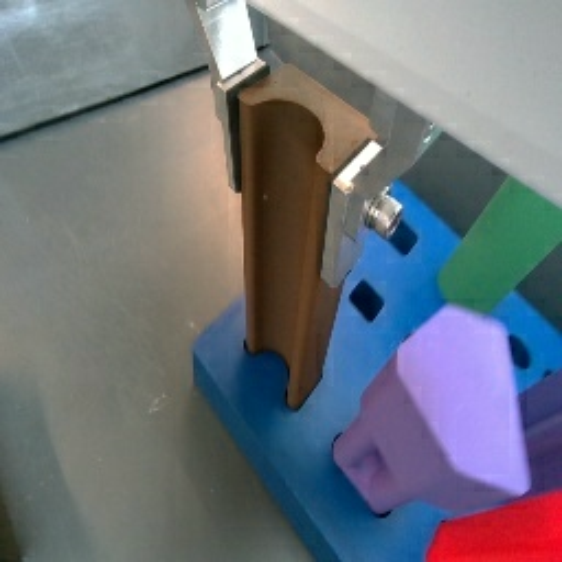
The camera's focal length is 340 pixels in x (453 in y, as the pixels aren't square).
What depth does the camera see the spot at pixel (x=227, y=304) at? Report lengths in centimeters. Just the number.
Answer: 30
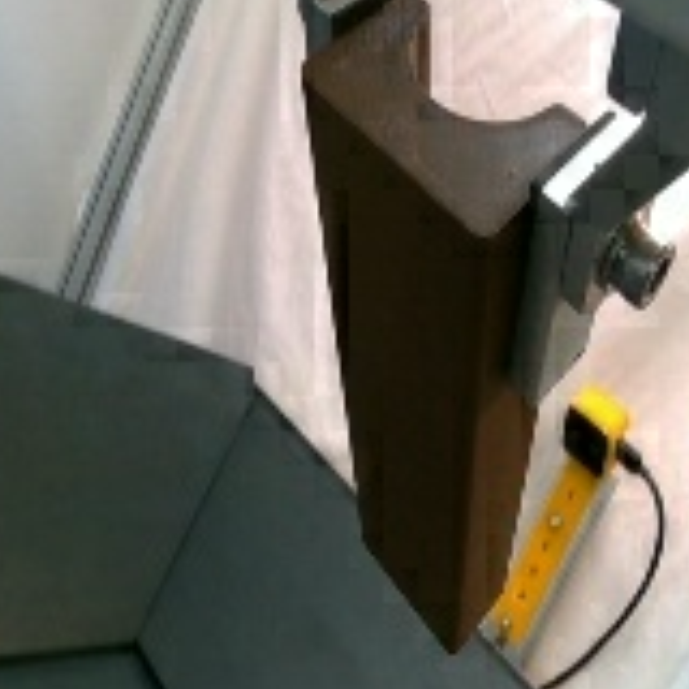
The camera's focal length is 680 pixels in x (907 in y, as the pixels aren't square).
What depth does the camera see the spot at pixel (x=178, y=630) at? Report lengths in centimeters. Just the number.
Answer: 55
